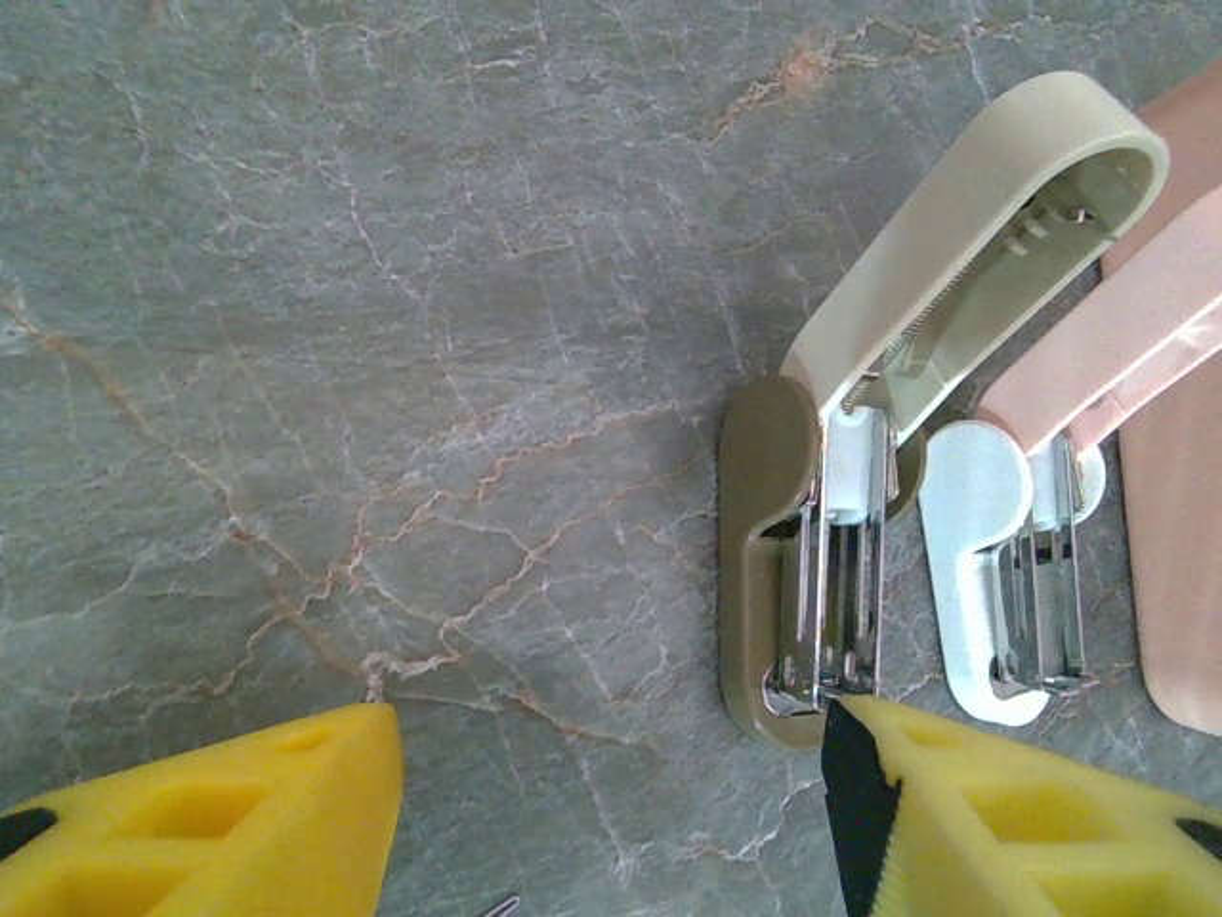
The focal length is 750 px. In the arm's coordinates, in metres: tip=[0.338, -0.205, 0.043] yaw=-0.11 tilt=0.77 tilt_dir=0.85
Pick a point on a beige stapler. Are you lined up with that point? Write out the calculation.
Beige stapler: pixel (812, 593)
Where the gripper would land if lowered straight down: (520, 704)
Offset right in the picture ≈ 0.045 m
Offset up in the picture ≈ 0.017 m
Picture right, in the arm's axes = (cos(yaw), sin(yaw)) = (cos(-0.11), sin(-0.11)) = (0.994, -0.110)
Picture up, in the arm's axes = (-sin(yaw), cos(yaw)) = (0.110, 0.994)
Move = offset right * picture right + offset up * picture up = 0.045 * (0.994, -0.110) + 0.017 * (0.110, 0.994) = (0.047, 0.012) m
Goal = tip + move = (0.338, -0.205) + (0.047, 0.012) = (0.385, -0.193) m
Length of the move = sqrt(0.047^2 + 0.012^2) = 0.049 m
Lined up (within 0.02 m)? 0.049 >= 0.02, so no
